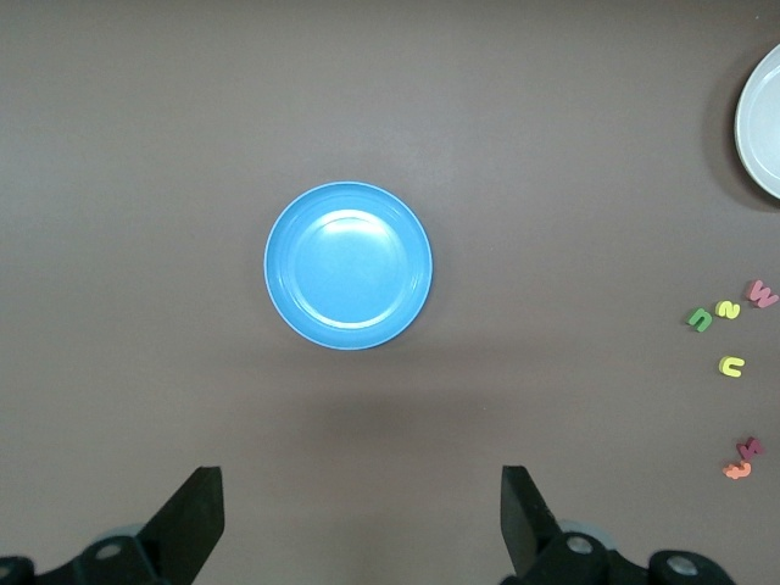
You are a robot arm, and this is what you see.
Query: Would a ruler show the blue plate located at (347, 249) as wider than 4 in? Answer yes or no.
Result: yes
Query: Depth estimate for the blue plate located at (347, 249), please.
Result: approximately 56.6 cm
